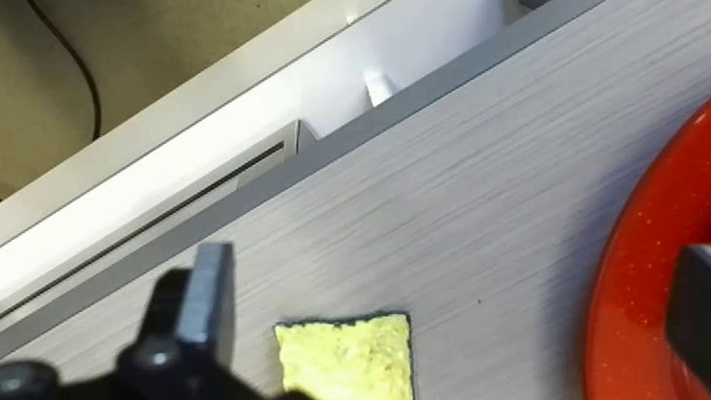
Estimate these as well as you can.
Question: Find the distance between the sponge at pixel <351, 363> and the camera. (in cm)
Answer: around 30.5 cm

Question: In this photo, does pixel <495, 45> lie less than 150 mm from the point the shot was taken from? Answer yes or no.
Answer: no

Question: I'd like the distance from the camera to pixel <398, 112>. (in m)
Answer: around 0.303 m

